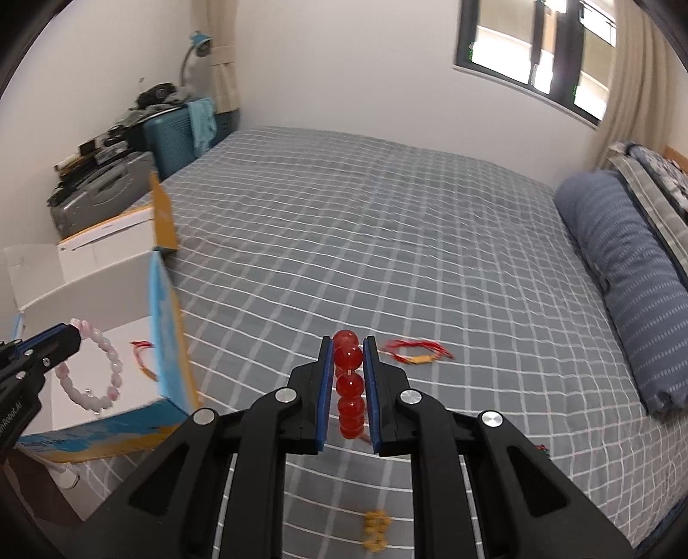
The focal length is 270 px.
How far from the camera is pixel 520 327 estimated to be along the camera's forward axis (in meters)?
0.418

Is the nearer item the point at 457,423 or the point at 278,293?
the point at 457,423

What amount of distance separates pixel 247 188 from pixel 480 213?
71.9 centimetres

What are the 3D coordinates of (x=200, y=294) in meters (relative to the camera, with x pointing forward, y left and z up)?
(0.411, 0.264, -0.024)

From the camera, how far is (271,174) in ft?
2.664

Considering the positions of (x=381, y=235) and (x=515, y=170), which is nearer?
(x=381, y=235)

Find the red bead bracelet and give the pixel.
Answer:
(349, 383)

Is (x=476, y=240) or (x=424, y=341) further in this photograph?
(x=476, y=240)

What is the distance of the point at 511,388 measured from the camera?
32.4cm

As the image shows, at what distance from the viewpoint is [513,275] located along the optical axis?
21.02 inches

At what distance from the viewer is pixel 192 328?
358mm

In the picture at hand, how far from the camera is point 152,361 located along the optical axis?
0.984ft

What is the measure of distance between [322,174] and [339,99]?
443mm

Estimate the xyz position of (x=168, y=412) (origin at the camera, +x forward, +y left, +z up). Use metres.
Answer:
(0.187, 0.176, -0.128)

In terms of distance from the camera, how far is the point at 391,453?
0.207 ft

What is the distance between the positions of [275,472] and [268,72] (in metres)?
1.364

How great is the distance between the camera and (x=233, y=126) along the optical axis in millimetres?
1103

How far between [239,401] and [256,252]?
1.030 ft
